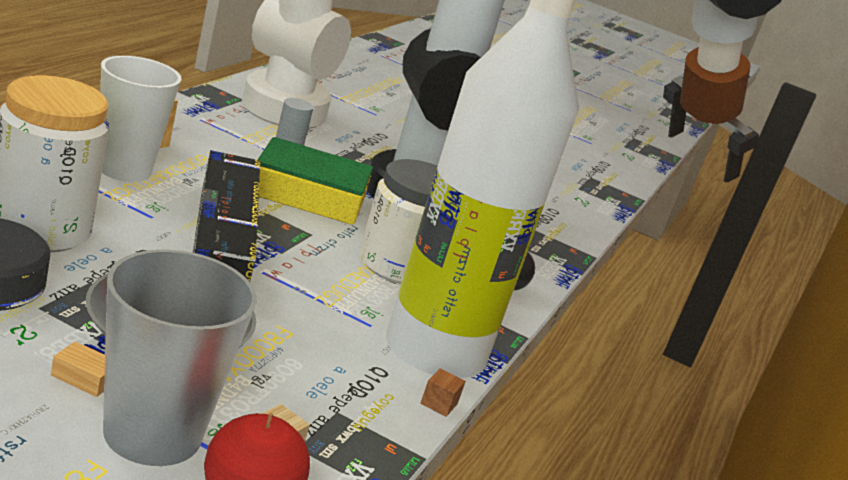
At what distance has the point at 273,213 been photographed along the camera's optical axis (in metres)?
1.05

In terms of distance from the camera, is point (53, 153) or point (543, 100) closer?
point (543, 100)

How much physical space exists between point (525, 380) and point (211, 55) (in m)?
1.69

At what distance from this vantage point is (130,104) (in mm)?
978

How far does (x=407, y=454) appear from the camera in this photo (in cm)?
77.4

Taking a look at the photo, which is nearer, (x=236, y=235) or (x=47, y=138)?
(x=47, y=138)

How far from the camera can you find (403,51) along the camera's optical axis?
1.64 meters

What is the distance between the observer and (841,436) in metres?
0.94

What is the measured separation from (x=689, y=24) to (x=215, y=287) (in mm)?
4387

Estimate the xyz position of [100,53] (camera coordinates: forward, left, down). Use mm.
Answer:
(3417, 1010, -582)

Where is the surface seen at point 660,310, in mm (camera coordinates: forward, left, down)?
(2899, -626, 187)

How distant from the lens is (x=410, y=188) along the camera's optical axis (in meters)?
0.95

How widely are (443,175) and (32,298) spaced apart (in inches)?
12.46

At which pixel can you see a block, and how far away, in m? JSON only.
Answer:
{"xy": [80, 368], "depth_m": 0.731}

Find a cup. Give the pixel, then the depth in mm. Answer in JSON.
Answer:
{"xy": [166, 358], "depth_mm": 642}

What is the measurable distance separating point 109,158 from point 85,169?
16.1 centimetres

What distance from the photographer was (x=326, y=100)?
4.148ft

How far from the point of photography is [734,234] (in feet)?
8.25

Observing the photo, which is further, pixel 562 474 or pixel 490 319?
pixel 562 474
